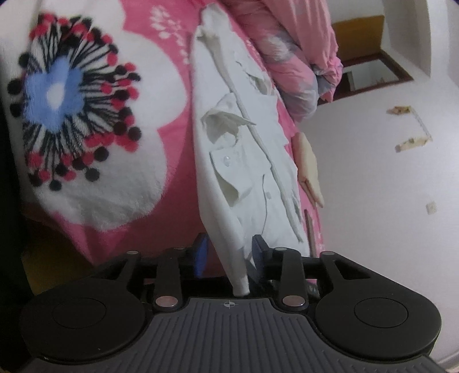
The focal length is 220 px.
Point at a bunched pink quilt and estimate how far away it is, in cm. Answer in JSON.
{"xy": [289, 57], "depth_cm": 73.5}
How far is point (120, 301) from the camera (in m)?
0.058
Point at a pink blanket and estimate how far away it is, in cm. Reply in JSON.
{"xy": [178, 178], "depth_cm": 17.6}
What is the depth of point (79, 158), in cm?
11.5
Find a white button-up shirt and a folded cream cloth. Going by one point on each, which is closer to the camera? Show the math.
White button-up shirt: pixel (243, 172), depth ~ 25.1 cm
Folded cream cloth: pixel (310, 169), depth ~ 76.9 cm
Compare the depths: 25.1 < 76.9
Answer: white button-up shirt
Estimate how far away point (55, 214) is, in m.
0.118
